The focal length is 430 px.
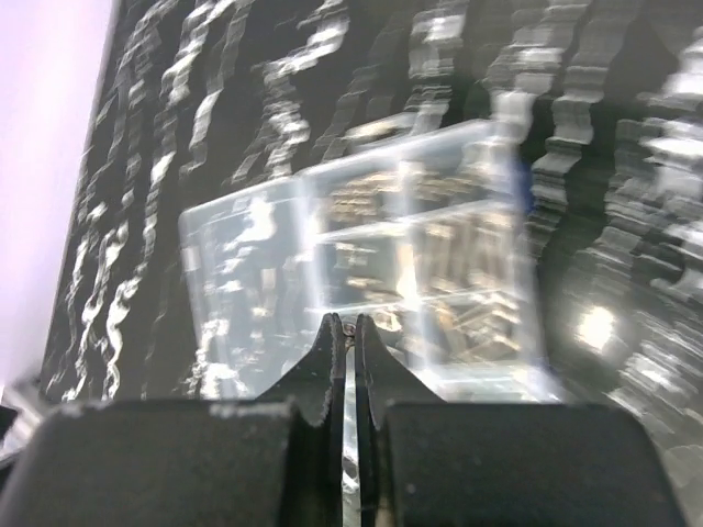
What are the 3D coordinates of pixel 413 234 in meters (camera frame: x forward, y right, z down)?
(0.300, 0.040, -0.023)

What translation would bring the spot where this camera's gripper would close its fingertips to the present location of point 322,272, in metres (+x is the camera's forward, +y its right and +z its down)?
(0.184, -0.024, -0.016)

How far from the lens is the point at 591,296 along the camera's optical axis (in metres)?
0.257

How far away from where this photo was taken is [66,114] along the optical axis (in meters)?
0.449

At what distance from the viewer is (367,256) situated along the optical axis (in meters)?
0.316

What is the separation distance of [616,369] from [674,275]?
0.207 feet

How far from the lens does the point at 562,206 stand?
0.857 ft

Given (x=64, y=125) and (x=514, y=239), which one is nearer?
(x=514, y=239)

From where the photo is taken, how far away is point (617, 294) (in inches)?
9.90

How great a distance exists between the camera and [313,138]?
331 mm

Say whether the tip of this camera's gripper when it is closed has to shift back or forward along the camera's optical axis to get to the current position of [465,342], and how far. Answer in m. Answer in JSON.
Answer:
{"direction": "forward", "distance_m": 0.139}

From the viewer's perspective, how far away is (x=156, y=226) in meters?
0.407

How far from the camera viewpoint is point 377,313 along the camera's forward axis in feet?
1.030

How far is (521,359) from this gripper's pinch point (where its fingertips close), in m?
0.170

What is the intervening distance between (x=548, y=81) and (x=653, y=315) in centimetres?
15.2

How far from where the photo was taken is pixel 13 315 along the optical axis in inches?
19.00

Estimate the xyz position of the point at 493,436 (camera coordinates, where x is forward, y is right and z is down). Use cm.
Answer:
(3.2, 1.0, 1.2)

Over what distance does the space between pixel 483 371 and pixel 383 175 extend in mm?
151

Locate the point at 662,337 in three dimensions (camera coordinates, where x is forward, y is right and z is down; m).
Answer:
(0.243, 0.176, 0.040)

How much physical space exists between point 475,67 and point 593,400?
223 mm

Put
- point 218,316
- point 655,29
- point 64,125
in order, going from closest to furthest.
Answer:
point 655,29, point 218,316, point 64,125

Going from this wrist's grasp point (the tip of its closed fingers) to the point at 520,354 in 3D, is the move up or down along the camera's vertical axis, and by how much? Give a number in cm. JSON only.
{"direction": "down", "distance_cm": 3.6}

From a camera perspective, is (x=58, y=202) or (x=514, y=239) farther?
(x=58, y=202)

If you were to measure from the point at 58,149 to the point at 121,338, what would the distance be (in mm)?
215

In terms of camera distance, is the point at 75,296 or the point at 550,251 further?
the point at 75,296

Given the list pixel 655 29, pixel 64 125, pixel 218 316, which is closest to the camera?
pixel 655 29

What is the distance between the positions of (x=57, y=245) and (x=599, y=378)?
1.762 feet
